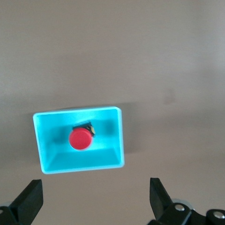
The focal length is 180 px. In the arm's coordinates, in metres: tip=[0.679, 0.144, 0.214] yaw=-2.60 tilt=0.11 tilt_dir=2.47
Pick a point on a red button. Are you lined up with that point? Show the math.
Red button: pixel (80, 139)
Going straight down, the gripper lands at: (99, 123)
Gap right in the picture ≈ -0.031 m
Gap up in the picture ≈ -0.006 m
Picture right, in the arm's axes = (cos(yaw), sin(yaw)) = (cos(-2.60), sin(-2.60)) = (-0.857, -0.516)
Picture up, in the arm's axes = (-sin(yaw), cos(yaw)) = (0.516, -0.857)
Move = gap right * picture right + gap up * picture up = -0.031 * (-0.857, -0.516) + (-0.006) * (0.516, -0.857) = (0.023, 0.021) m
Target = tip + move = (0.679, 0.144) + (0.023, 0.021) = (0.702, 0.165) m
Length of the move = sqrt(0.023^2 + 0.021^2) = 0.031 m
Lined up (within 0.02 m)? 0.031 >= 0.02, so no
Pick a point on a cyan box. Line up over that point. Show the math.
Cyan box: pixel (41, 140)
Going straight down, the gripper lands at: (99, 123)
Gap right in the picture ≈ -0.104 m
Gap up in the picture ≈ -0.013 m
Picture right, in the arm's axes = (cos(yaw), sin(yaw)) = (cos(-2.60), sin(-2.60)) = (-0.857, -0.516)
Picture up, in the arm's axes = (-sin(yaw), cos(yaw)) = (0.516, -0.857)
Move = gap right * picture right + gap up * picture up = -0.104 * (-0.857, -0.516) + (-0.013) * (0.516, -0.857) = (0.082, 0.065) m
Target = tip + move = (0.679, 0.144) + (0.082, 0.065) = (0.761, 0.209) m
Length of the move = sqrt(0.082^2 + 0.065^2) = 0.105 m
Lined up before the move (within 0.02 m)? 0.105 >= 0.02, so no
